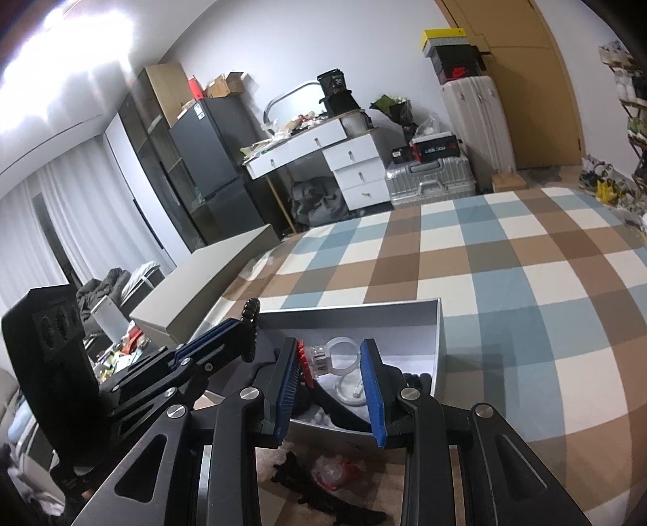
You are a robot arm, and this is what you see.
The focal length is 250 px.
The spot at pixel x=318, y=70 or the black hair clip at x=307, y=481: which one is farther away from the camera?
spot at pixel x=318, y=70

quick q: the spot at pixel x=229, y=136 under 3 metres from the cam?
Yes

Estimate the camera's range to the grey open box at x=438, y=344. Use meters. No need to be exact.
0.13

